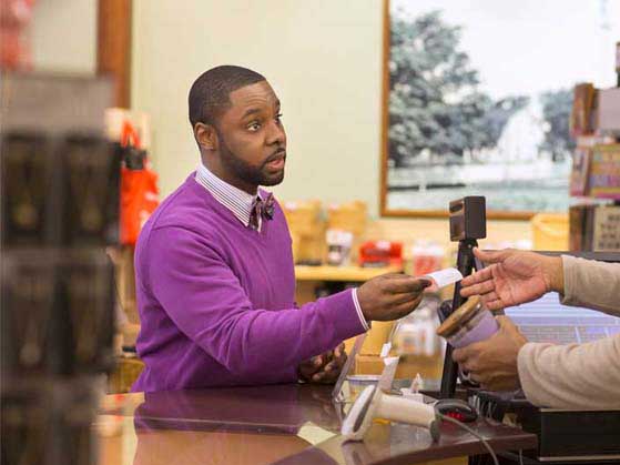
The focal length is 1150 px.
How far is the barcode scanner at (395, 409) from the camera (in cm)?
226.8
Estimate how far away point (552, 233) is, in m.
7.316
